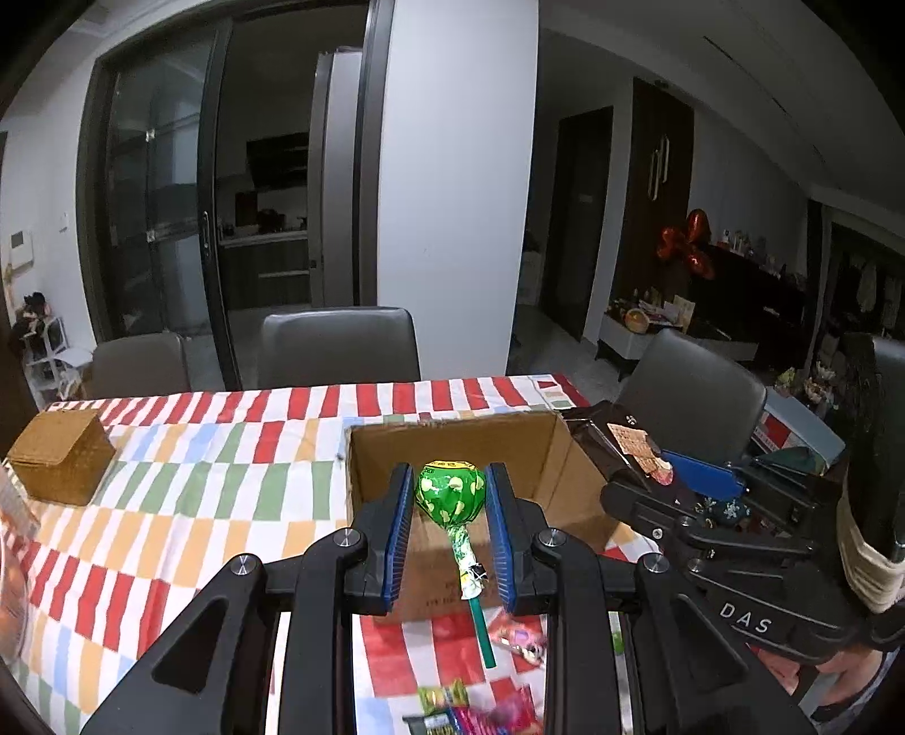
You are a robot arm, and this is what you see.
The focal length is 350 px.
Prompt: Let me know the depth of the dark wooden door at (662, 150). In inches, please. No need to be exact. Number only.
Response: 67

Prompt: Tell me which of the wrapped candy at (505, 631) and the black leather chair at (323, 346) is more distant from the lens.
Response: black leather chair

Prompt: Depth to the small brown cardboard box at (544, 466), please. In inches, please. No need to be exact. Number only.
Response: 16

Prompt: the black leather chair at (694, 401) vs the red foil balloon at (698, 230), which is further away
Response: red foil balloon

